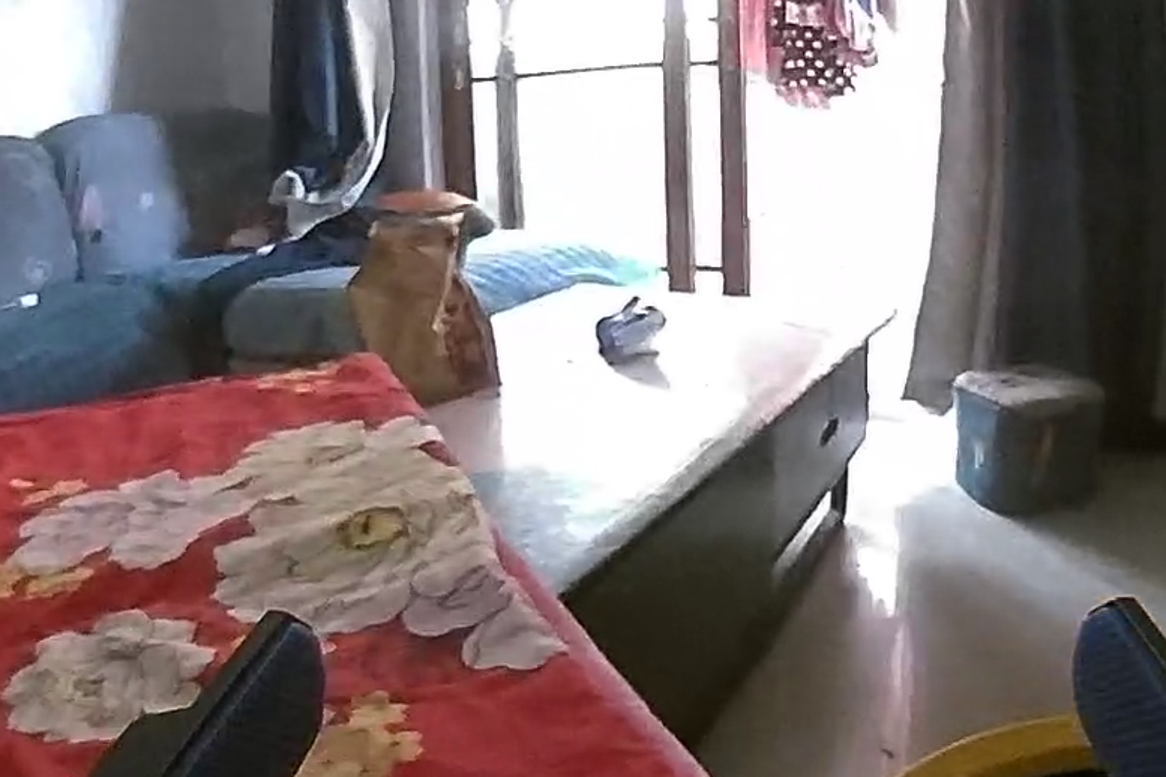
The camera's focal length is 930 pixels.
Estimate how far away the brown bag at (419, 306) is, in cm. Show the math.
Actual size ≈ 16.4 cm
Edges: (357, 324), (473, 291)
Apparent size = √((473 − 357)² + (324 − 291)²) = 121 px
Depth = focal length × actual size ÷ apparent size = 930 × 16.4 ÷ 121 = 126.0 cm
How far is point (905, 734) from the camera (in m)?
1.166
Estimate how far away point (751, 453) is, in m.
1.126
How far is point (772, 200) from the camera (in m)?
2.812
